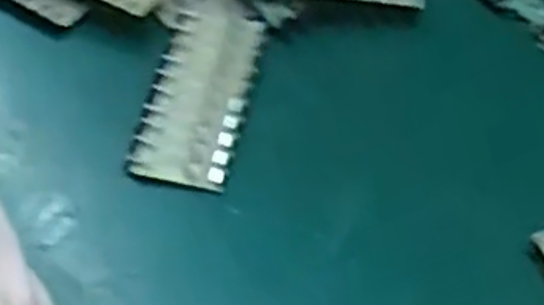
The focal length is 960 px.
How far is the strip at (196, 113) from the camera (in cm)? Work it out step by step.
Opposite edges: (224, 13), (173, 186)
Actual size ~ 6.8 cm
Size in pixels = sqrt((224 - 173)**2 + (186 - 13)**2) = 180 px
Distance = focal length * actual size / size in pixels = 960 * 6.8 / 180 = 36.3 cm
